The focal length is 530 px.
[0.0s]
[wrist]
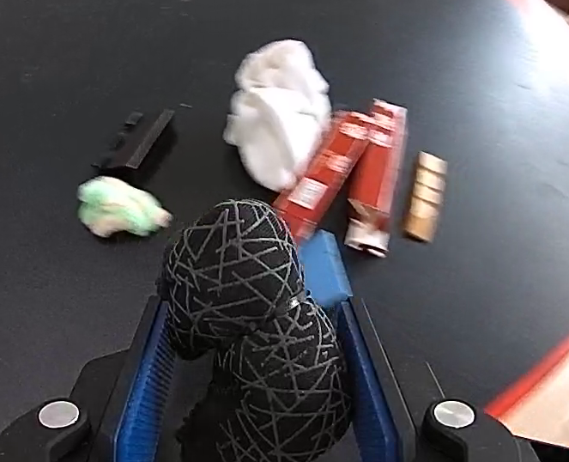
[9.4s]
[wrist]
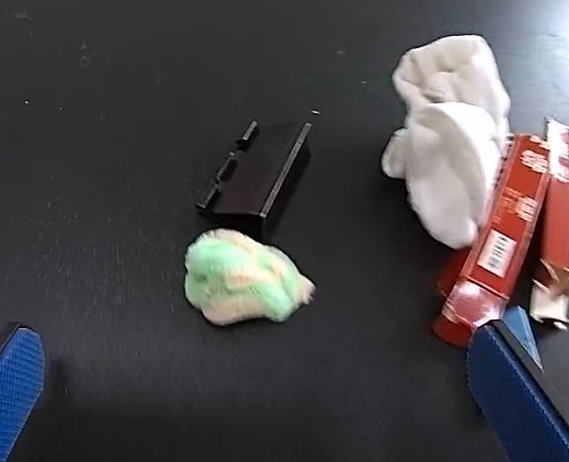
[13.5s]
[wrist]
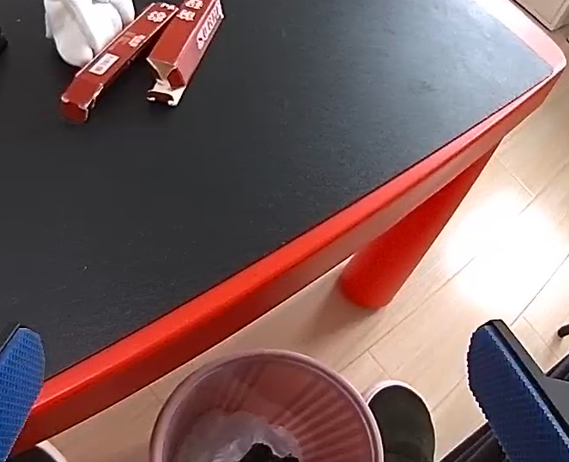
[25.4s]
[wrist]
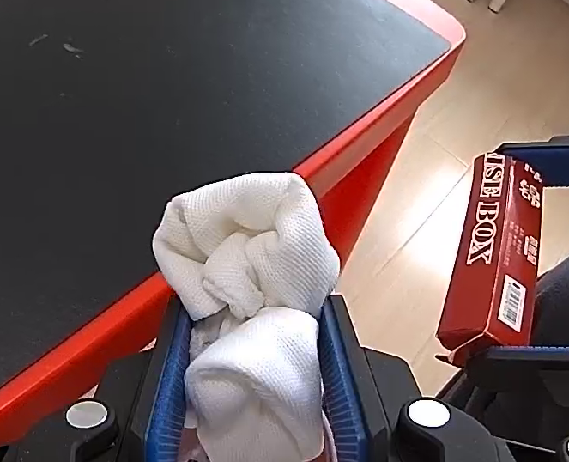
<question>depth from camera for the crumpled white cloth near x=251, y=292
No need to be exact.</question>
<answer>Roughly 104 mm from the viewpoint.</answer>
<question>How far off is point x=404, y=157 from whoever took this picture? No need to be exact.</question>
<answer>I'd say 998 mm.</answer>
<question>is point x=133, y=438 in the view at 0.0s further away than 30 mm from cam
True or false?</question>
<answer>True.</answer>
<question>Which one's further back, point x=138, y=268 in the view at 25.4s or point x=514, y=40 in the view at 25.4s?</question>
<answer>Point x=514, y=40 in the view at 25.4s is farther.</answer>
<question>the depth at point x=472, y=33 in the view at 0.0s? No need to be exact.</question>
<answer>Its depth is about 381 mm.</answer>
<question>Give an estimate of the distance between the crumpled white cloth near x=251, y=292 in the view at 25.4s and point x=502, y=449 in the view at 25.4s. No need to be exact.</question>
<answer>Approximately 56 mm.</answer>
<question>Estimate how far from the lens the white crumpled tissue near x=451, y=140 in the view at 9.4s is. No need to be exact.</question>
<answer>Maybe 160 mm.</answer>
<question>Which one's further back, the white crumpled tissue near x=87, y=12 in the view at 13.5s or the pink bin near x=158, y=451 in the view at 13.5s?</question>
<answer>The pink bin is further away.</answer>
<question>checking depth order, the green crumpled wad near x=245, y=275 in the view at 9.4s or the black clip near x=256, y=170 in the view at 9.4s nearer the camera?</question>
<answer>The closer one is the green crumpled wad.</answer>
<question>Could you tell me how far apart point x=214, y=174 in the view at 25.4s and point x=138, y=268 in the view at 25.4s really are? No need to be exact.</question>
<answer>Roughly 68 mm.</answer>
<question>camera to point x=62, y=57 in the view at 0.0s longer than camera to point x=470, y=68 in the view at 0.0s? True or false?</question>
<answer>False.</answer>
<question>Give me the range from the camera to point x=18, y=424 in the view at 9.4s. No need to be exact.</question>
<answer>It's about 99 mm away.</answer>
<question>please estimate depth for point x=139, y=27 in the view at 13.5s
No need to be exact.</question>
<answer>270 mm, roughly.</answer>
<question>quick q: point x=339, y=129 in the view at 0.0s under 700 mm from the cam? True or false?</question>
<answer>True.</answer>
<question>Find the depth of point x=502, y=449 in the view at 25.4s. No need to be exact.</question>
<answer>74 mm, roughly.</answer>
